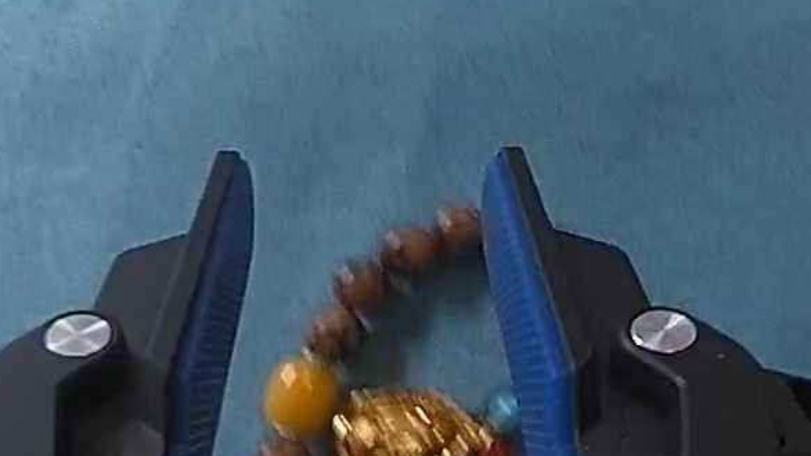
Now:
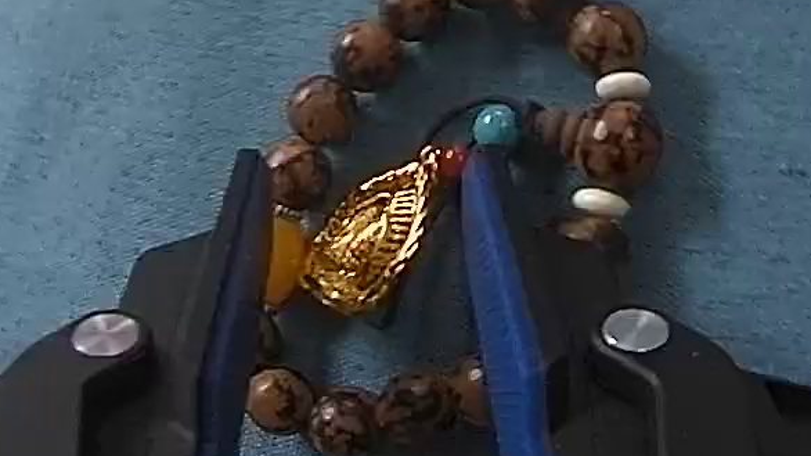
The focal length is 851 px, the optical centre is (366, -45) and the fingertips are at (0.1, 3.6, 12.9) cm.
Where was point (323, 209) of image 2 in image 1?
[357, 370]
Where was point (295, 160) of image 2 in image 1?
[334, 324]
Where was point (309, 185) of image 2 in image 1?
[340, 344]
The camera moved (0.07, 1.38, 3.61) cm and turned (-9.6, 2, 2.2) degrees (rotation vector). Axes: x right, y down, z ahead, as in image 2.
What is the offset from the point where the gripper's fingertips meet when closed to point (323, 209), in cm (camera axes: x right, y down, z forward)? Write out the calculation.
Match in image 1: (357, 370)
Lens distortion: too large to triangulate
Depth ≈ 13.0 cm
Right of the camera = (x - centre x) · depth / focal length = (323 - 366) · 13.0 / 851 = -0.7 cm
Down from the camera = (y - centre y) · depth / focal length = (209 - (-45)) · 13.0 / 851 = 3.9 cm
Offset = (right, down, depth) - fingertips = (-0.7, 3.9, 13.0) - (0.1, 3.6, 12.9) = (-0.8, 0.3, 0.1) cm
Would closing now pinch that exact spot? yes
